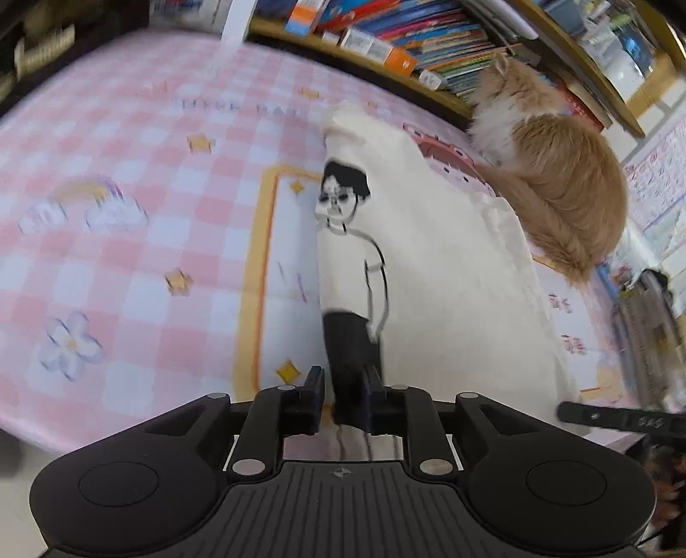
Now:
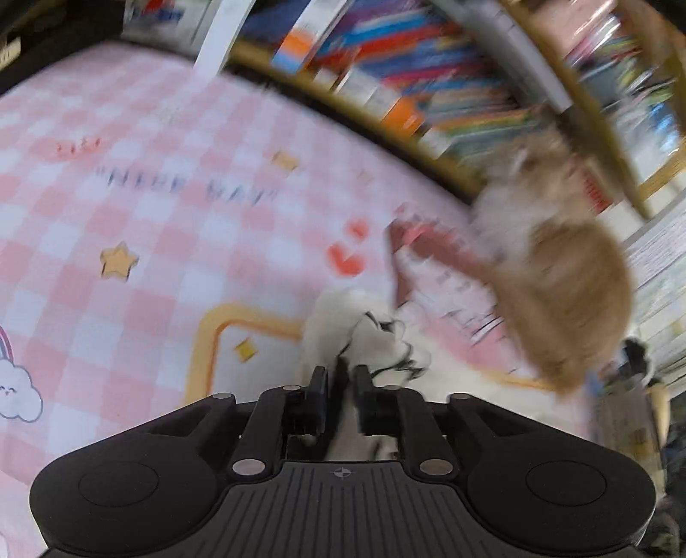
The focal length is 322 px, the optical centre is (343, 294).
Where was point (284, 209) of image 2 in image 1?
[313, 119]
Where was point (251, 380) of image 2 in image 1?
[303, 200]
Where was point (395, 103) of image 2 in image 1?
[390, 51]
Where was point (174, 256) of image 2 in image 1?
[241, 139]
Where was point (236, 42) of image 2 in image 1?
[253, 17]
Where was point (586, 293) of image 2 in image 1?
[575, 183]
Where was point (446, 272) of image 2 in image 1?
[446, 168]
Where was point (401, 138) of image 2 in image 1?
[401, 79]
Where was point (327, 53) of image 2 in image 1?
[328, 19]
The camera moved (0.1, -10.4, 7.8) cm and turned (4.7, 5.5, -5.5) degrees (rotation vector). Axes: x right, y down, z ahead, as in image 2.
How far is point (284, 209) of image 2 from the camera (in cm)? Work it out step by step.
In image 1: (313, 119)
Lens distortion: too large to triangulate
Depth ~ 25.9 cm
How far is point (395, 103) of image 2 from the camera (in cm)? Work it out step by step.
In image 1: (390, 51)
Lens distortion: too large to triangulate
Depth ~ 41.6 cm
